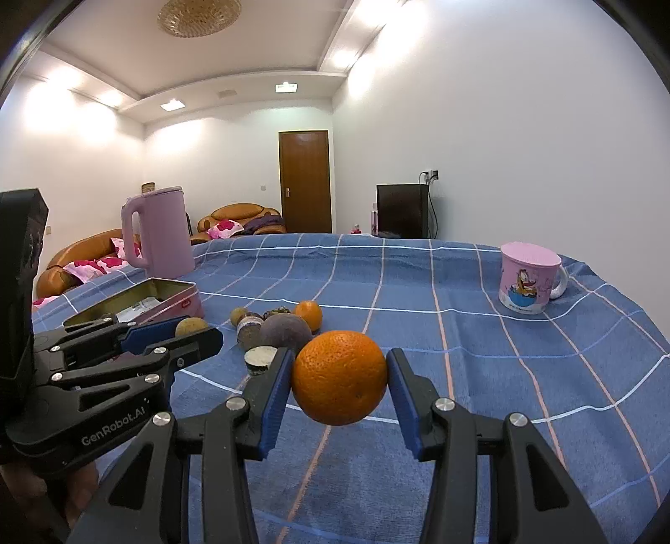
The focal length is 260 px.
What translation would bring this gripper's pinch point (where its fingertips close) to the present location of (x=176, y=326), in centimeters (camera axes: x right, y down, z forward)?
(-11.3, -1.0, 2.2)

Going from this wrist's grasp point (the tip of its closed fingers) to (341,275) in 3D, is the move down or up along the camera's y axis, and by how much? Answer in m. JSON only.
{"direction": "up", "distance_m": 0.059}

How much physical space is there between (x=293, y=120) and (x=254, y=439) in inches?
192.99

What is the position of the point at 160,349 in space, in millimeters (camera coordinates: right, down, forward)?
(-92, 32, 108)

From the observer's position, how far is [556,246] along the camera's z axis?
762 mm

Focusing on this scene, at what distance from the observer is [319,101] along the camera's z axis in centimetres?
380.4

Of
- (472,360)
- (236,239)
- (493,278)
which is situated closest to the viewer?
(472,360)

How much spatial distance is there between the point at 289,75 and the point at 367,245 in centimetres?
390.2

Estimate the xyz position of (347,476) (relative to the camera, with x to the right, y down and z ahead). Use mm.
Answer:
(6, 114, 125)

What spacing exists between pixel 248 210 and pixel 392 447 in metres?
4.227

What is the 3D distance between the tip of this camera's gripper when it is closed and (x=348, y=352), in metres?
0.024

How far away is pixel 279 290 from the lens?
41.8 centimetres

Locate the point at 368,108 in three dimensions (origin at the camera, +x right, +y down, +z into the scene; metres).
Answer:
(0.349, -2.050, 2.399)

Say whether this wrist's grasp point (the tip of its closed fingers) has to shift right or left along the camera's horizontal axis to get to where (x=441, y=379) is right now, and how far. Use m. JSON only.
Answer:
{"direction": "right", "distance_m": 0.088}

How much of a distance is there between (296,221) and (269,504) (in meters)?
4.597

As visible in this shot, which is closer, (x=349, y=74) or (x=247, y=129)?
(x=349, y=74)

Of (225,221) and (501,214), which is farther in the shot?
(225,221)

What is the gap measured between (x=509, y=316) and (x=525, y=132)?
3.487ft

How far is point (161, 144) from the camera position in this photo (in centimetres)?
328.5

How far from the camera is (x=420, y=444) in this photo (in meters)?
0.062

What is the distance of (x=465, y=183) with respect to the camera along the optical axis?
4.239 ft

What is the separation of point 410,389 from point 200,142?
16.212 ft

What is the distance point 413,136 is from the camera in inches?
67.44

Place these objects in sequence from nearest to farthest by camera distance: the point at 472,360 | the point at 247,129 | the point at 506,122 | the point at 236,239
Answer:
1. the point at 472,360
2. the point at 236,239
3. the point at 506,122
4. the point at 247,129

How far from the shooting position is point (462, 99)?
1080 mm

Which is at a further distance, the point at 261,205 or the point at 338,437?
the point at 261,205

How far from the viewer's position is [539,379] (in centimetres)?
17.4
